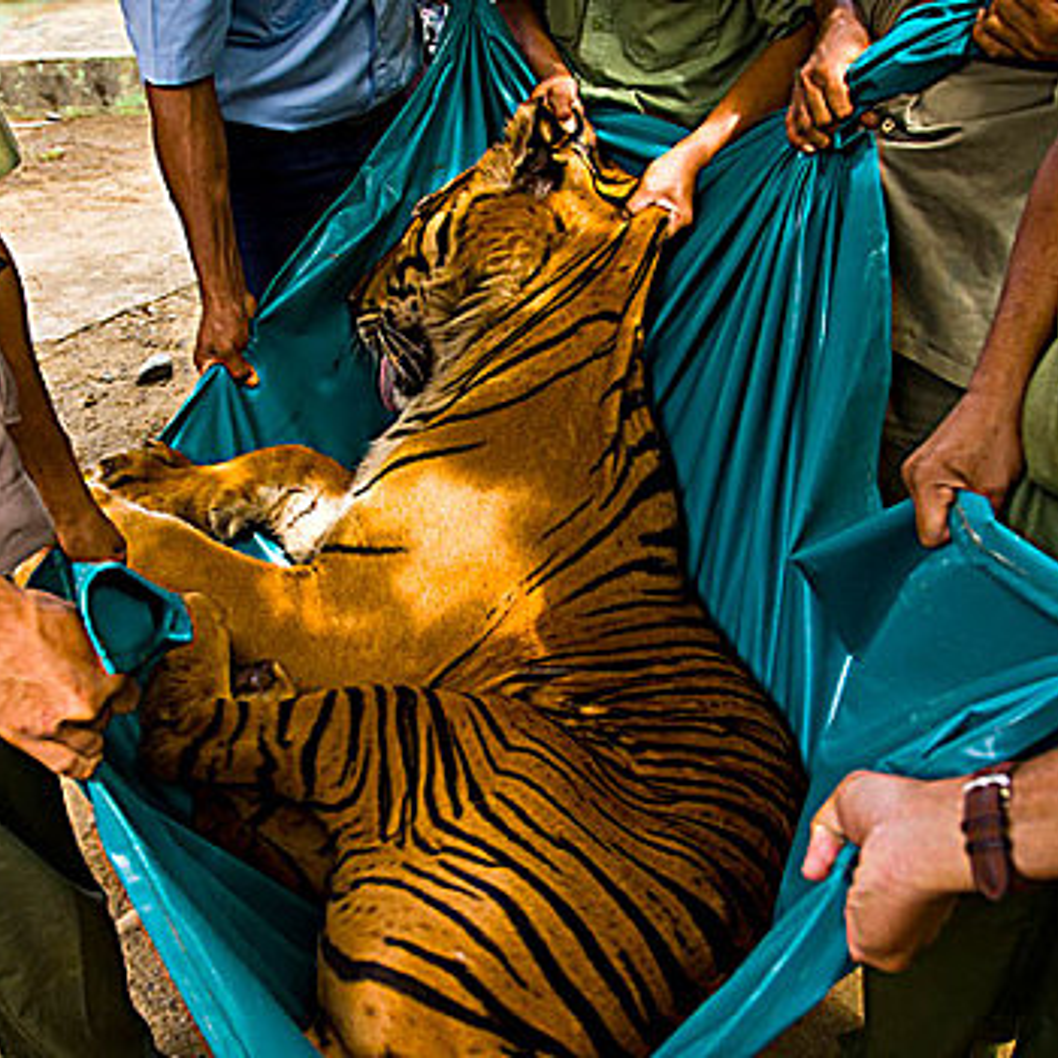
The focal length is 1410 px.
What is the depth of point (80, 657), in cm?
78.5
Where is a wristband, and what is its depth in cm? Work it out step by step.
Location: (989, 832)
Edges: (986, 769), (996, 899)
Apparent size = sqrt((996 - 986)**2 + (899 - 769)**2) = 130 px
Actual size ~ 6.0 cm
Distance = focal length * actual size / apparent size = 1410 * 6.0 / 130 = 65.1 cm
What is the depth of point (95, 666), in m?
0.794
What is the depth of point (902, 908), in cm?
68.0
